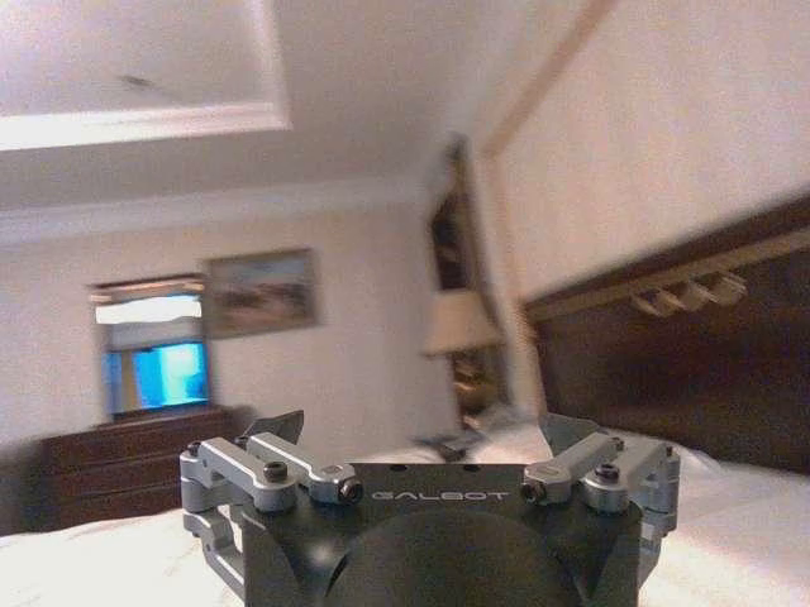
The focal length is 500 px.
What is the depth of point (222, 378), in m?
3.575
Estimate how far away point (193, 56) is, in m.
2.357
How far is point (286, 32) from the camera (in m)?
2.160
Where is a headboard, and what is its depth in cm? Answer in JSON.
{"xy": [713, 378], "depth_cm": 118.7}
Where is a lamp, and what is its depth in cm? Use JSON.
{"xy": [462, 329], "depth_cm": 246.4}
